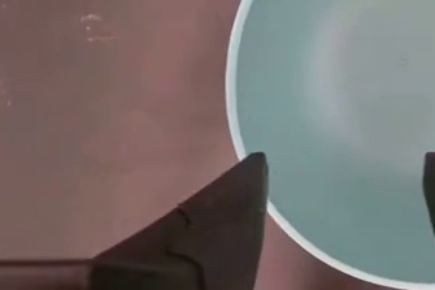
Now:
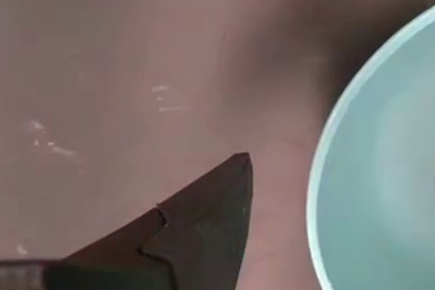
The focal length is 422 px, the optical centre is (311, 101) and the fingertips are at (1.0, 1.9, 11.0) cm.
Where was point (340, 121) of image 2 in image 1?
[243, 27]
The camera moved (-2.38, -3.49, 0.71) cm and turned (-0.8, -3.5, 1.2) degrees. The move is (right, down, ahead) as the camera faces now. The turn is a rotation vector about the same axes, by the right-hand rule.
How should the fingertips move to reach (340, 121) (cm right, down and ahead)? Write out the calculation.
Match in image 1: (243, 27)
Lens distortion: small
Without the rotation = (243, 27) rotated by (0.8, 3.5, -1.2) degrees = (268, 23)
Disparity in y = 23 - 121 = -98 px
Pixels from centre = 23 - 101 = -78 px
Depth = (focal length · move down - pixels from centre · move ahead) / disparity = (422 · (-3.49) - (-78) · 0.71) / (-98) = (-1472.78 - (-55.38)) / (-98) = -1417.4 / (-98) = 14.5 cm
Right of the camera = (x - centre x) · depth / focal length = (340 - 311) · 14.5 / 422 = 1.0 cm
Down from the camera = (y - centre y) · depth / focal length = (121 - 101) · 14.5 / 422 = 0.7 cm
From the fingertips = (right, down, depth) - fingertips = (1.0, 0.7, 14.5) - (1.0, 1.9, 11.0) = (0.0, -1.2, 3.5) cm
Is that point where the fingertips would close? no
